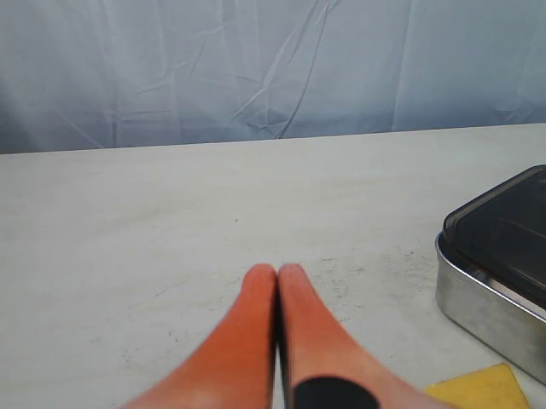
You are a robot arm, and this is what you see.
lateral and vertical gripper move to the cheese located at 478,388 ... 131mm to the right, then 147mm down.
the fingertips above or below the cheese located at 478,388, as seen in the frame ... Above.
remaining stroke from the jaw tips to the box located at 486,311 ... 159mm.
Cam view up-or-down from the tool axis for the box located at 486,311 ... Down.
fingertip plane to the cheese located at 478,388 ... 110mm.
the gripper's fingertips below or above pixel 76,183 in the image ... Below.
